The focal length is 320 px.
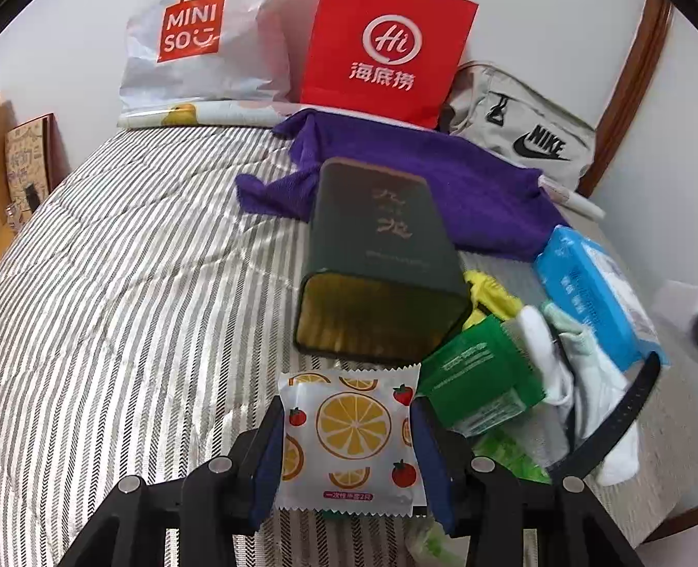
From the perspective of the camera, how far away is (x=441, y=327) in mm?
150

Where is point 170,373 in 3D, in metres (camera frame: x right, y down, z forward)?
(-0.093, 0.044, 0.141)

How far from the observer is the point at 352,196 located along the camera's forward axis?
171 millimetres

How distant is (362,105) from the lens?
0.441m

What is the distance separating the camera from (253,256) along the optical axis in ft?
0.697

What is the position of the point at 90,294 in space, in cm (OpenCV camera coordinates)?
(-17.1, 0.0, 15.8)

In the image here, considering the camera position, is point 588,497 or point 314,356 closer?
point 588,497

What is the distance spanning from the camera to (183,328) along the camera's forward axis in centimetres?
16.1

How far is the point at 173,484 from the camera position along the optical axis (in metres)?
0.064

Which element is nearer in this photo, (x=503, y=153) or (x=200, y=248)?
(x=200, y=248)

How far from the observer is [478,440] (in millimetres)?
129

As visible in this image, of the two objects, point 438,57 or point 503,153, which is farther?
point 503,153

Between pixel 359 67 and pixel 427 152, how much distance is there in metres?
0.172

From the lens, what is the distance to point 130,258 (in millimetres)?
188

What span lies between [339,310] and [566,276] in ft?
0.755

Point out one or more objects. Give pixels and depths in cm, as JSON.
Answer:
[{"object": "fruit-print sachet", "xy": [351, 433], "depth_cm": 10.6}, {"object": "dark green tin", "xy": [382, 260], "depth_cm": 13.6}, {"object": "purple towel", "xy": [433, 172], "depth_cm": 38.1}, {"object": "striped bed", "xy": [98, 286], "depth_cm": 16.5}, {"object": "white socks", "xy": [578, 394], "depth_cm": 14.1}]

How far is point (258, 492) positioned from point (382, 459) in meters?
0.052

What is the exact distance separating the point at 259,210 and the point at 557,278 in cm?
27.4
